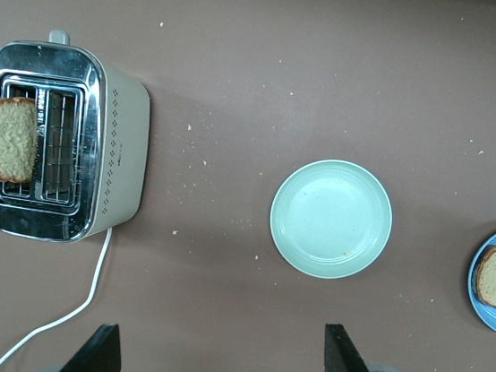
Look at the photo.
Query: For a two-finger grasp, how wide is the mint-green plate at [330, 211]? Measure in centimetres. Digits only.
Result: 19.8
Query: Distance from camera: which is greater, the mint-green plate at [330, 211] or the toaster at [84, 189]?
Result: mint-green plate
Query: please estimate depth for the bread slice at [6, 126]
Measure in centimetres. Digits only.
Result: 41.0
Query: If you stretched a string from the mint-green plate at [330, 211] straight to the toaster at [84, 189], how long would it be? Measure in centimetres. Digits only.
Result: 37.8
